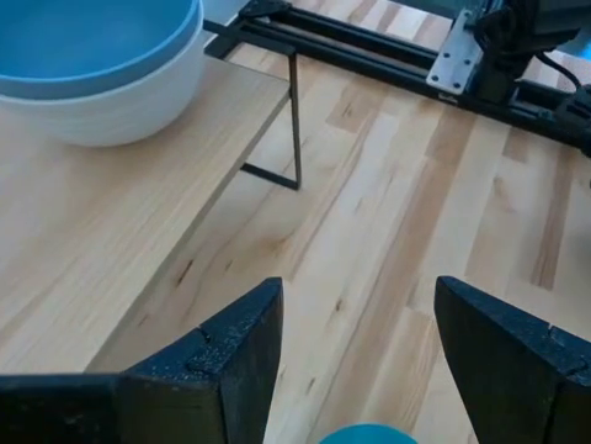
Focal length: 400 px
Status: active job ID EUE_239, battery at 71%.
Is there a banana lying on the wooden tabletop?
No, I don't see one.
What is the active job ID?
EUE_239
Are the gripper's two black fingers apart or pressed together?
Apart
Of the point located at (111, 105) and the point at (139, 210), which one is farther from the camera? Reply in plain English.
Between the point at (139, 210) and the point located at (111, 105), the one lying at greater depth is the point at (139, 210).
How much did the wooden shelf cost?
The photo can't tell me that.
